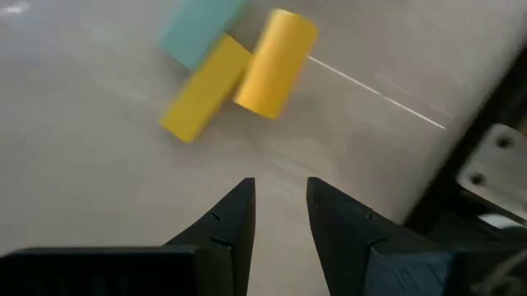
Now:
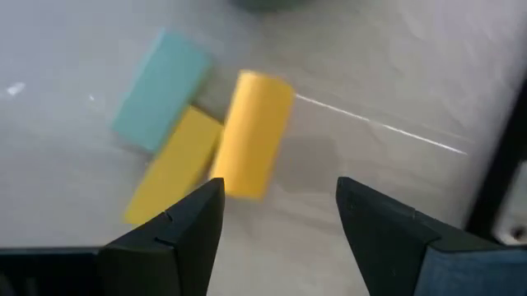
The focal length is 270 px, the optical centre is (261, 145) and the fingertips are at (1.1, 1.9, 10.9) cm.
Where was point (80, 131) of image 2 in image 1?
[130, 43]
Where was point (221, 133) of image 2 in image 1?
[250, 60]
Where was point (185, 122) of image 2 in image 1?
[221, 47]
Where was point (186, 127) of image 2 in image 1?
[222, 51]
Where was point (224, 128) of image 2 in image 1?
[254, 56]
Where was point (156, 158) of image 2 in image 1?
[193, 76]
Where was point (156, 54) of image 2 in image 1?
out of view
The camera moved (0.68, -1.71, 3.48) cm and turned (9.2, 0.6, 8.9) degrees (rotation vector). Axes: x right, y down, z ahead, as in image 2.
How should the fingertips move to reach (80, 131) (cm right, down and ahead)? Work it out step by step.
In image 1: (130, 43)
Lens distortion: small
With the camera's turn undone = (130, 43) rotated by (-9.2, -0.6, -8.9) degrees = (121, 110)
Parallax in x = 121 − 80 = 41 px
Pixels from centre = 121 − 261 = -140 px
Depth = (focal length × move right − pixels from centre × move ahead) ÷ parallax = (270 × 0.68 − (-140) × 3.48) ÷ 41 = (183.6 − (-487.2)) ÷ 41 = 670.8 ÷ 41 = 16.4 cm
Right of the camera ≈ -11.2 cm
Down from the camera ≈ -0.9 cm
Offset = (right, down, depth) − fingertips = (-11.2, -0.9, 16.4) − (1.1, 1.9, 10.9) = (-12.3, -2.8, 5.5) cm
Is that point where the fingertips would close? no
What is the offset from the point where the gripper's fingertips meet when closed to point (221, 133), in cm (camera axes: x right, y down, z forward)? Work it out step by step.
In image 1: (250, 60)
Lens distortion: small
With the camera's turn undone = (250, 60) rotated by (-9.2, -0.6, -8.9) degrees = (238, 108)
Parallax in y = 108 − 133 = -25 px
Pixels from centre = 108 − 145 = -37 px
Depth = (focal length × move down − pixels from centre × move ahead) ÷ parallax = (270 × (-1.71) − (-37) × 3.48) ÷ (-25) = (-461.7 − (-128.76)) ÷ (-25) = -332.94 ÷ (-25) = 13.3 cm
Right of the camera = (x − centre x) × depth ÷ focal length = (221 − 261) × 13.3 ÷ 270 = -2.0 cm
Down from the camera = (y − centre y) × depth ÷ focal length = (133 − 145) × 13.3 ÷ 270 = -0.6 cm
Offset = (right, down, depth) − fingertips = (-2.0, -0.6, 13.3) − (1.1, 1.9, 10.9) = (-3.1, -2.5, 2.4) cm
Is that point where the fingertips would close? no
